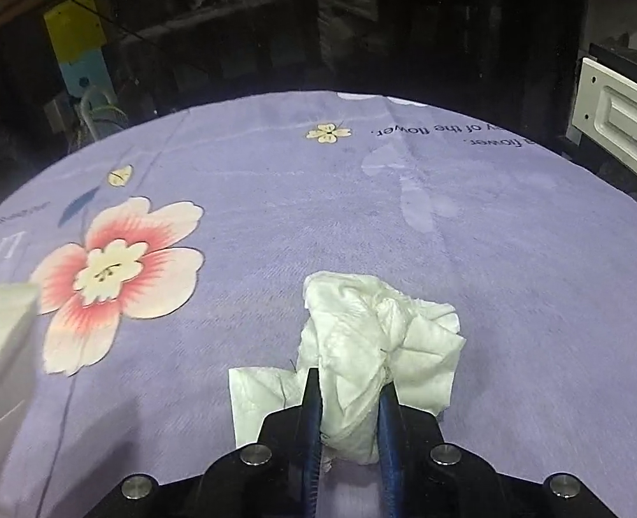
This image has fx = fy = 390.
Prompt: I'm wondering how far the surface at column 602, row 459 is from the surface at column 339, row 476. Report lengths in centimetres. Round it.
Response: Around 11 cm, point to point.

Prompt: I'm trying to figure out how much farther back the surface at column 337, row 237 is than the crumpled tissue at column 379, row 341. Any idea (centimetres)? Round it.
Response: Roughly 11 cm.

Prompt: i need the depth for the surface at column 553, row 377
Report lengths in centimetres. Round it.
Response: Estimated at 15 cm.

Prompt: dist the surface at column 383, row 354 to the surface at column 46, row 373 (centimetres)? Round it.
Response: They're about 21 cm apart.

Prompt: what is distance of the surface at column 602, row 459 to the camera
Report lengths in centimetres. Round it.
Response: 11 cm from the camera.

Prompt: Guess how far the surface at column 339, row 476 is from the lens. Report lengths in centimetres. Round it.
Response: About 14 cm.

